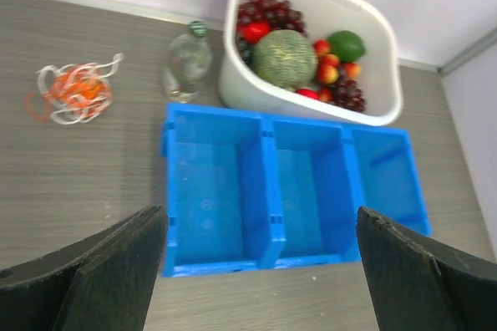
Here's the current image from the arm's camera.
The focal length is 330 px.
Q1. What's the horizontal offset of the bottle from the tool tip in this view? Answer in centimeters. Number only. Use signs: + is left.
A1. 11.5

Q2. Which side of the fingers is the three-compartment blue bin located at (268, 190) on, and how far over? Answer in centimeters. Number only. Count left as positive.
A2. -0.6

Q3. Distance of the bottle from the lens? Answer in centimeters. Number only.
A3. 49.7

